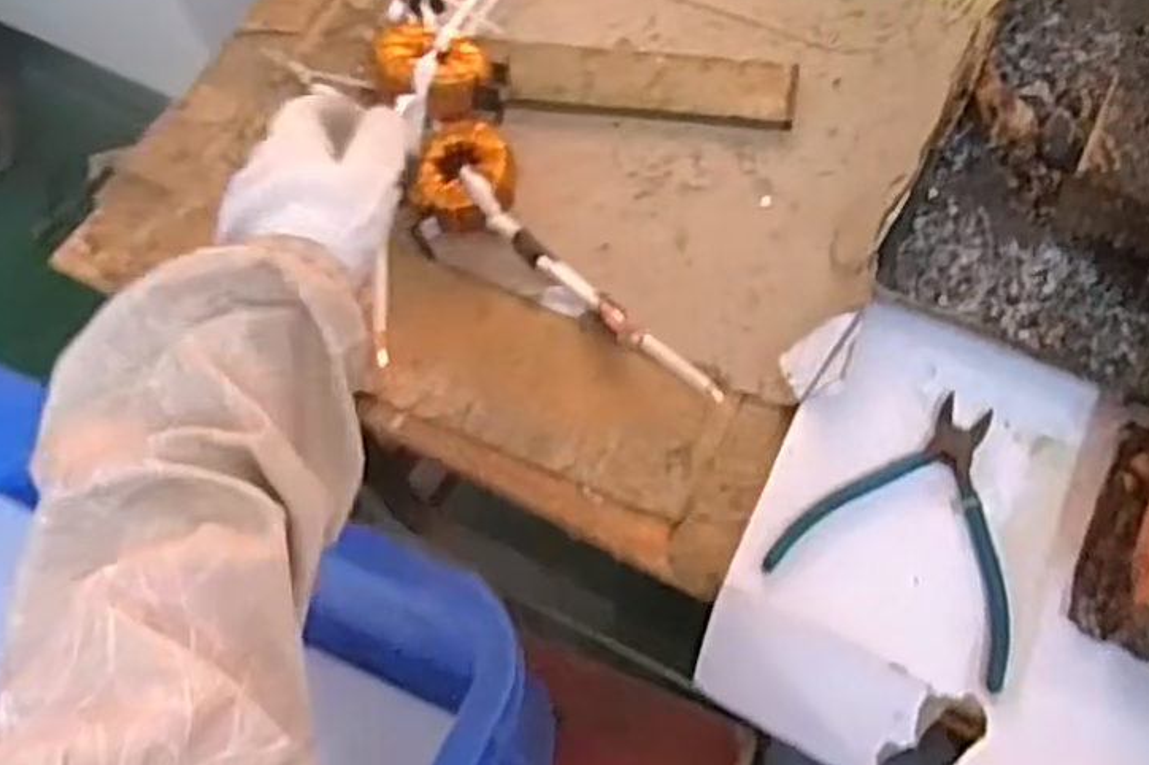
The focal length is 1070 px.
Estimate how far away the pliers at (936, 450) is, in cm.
56.1
